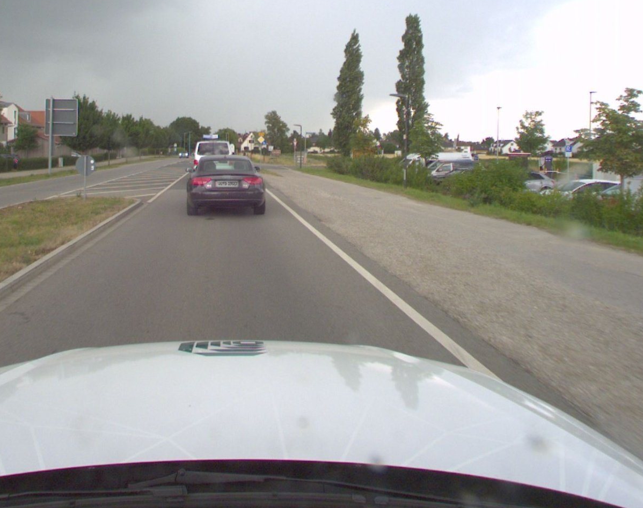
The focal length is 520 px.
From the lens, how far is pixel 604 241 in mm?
10912

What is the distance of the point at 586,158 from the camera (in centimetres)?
1966

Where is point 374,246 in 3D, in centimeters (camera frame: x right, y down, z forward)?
(80, -15, 886)

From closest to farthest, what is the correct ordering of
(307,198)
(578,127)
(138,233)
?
(138,233)
(307,198)
(578,127)

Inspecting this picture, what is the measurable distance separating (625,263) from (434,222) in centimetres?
435

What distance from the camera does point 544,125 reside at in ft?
206

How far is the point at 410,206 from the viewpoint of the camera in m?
16.7

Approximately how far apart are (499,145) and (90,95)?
130 feet

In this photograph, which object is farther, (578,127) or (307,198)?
(578,127)

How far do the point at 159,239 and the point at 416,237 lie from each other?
463 cm

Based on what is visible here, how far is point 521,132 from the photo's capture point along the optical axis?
209ft

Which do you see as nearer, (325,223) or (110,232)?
(110,232)

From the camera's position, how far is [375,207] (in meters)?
15.5

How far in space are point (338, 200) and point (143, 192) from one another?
7005 mm

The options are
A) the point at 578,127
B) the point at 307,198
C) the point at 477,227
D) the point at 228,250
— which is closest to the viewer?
the point at 228,250

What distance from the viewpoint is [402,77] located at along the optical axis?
2365 inches

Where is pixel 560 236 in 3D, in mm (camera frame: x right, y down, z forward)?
(4554, -441, 11539)

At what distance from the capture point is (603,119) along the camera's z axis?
18388 millimetres

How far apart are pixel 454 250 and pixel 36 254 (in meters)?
6.45

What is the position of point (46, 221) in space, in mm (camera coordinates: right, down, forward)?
(-5585, -539, 9895)

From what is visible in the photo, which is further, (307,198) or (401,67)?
(401,67)

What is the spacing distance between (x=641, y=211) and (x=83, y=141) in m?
45.1

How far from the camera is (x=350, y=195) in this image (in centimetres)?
1961
